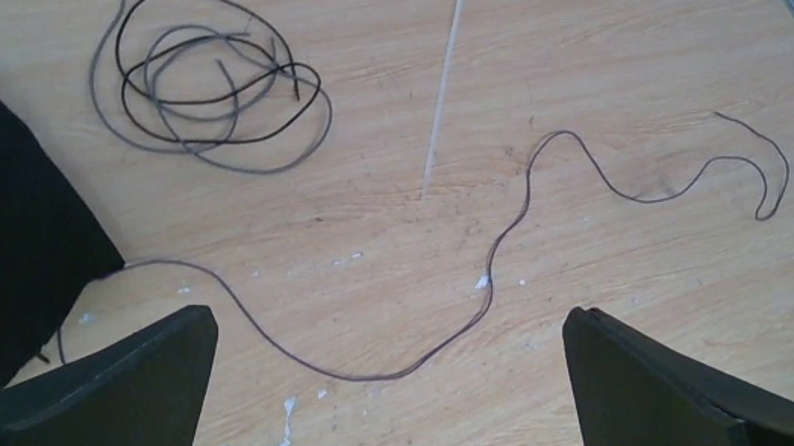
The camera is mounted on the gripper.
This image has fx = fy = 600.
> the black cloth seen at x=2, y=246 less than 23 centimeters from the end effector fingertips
no
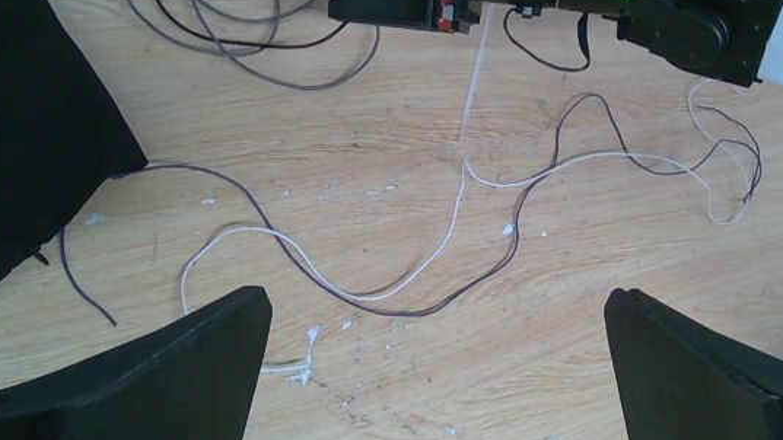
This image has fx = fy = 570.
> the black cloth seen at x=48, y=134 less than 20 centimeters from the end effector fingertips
no
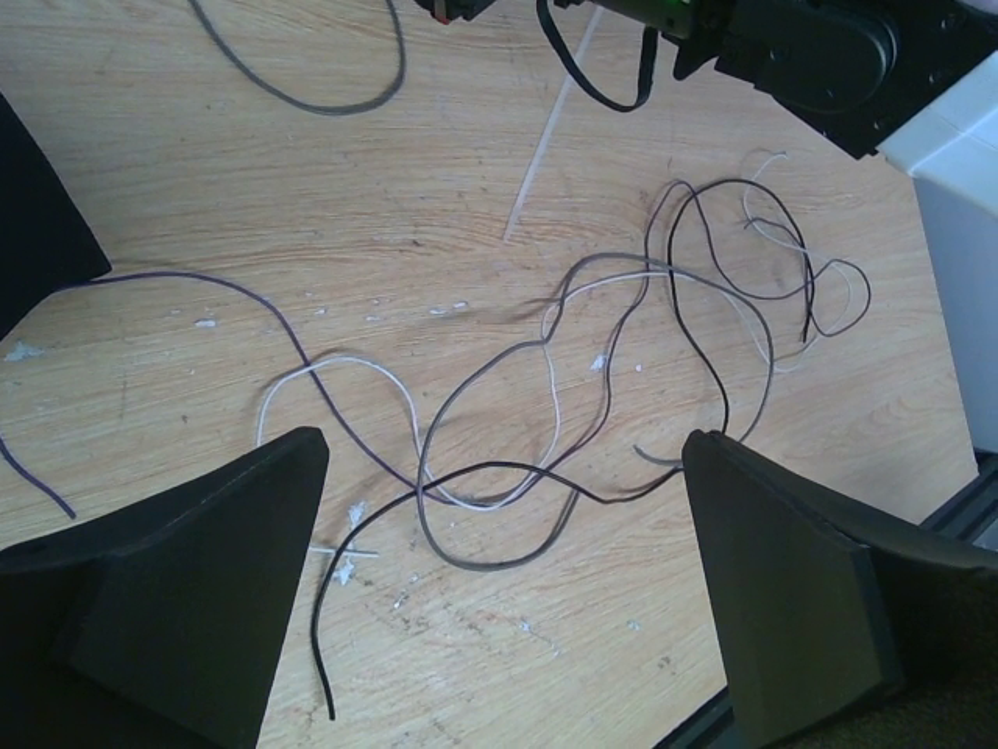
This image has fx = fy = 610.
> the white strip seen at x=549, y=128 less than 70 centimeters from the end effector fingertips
yes
